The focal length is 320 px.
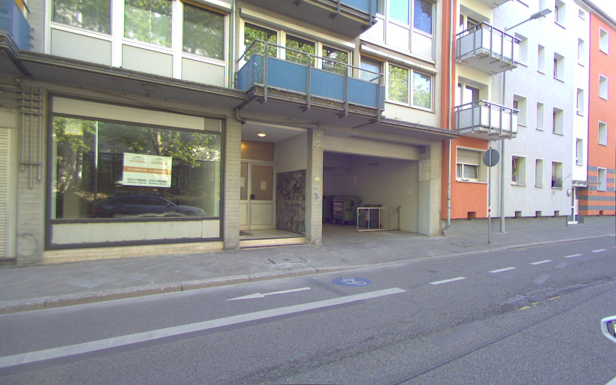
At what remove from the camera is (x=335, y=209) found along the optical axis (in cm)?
1593

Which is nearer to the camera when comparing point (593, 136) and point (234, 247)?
point (234, 247)

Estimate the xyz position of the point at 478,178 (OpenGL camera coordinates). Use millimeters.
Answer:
(7392, 698, -13921)

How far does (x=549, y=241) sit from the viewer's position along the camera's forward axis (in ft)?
38.5

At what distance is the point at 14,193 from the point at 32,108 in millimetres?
1634

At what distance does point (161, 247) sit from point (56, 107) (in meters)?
3.52

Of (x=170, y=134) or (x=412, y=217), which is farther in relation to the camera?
(x=412, y=217)

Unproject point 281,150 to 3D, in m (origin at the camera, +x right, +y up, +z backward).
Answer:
(-1.03, 1.51, -11.16)

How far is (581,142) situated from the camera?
18.7 metres

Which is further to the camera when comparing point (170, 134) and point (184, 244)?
point (170, 134)

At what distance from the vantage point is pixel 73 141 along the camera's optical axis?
10767 mm

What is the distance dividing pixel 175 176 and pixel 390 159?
11064 millimetres

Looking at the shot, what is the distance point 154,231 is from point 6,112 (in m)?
3.50

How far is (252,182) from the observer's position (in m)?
11.1

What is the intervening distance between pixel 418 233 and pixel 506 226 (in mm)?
5977

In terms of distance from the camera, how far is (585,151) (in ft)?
61.6

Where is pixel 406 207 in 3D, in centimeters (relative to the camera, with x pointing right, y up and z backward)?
(403, -52, -1326)

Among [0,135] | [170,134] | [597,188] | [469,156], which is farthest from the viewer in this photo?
[597,188]

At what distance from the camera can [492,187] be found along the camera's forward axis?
1398cm

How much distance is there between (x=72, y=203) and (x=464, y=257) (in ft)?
41.0

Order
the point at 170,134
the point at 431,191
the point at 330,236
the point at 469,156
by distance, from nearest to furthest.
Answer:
1. the point at 170,134
2. the point at 330,236
3. the point at 431,191
4. the point at 469,156

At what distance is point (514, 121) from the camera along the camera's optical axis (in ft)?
48.4

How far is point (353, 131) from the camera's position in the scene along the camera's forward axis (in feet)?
33.5
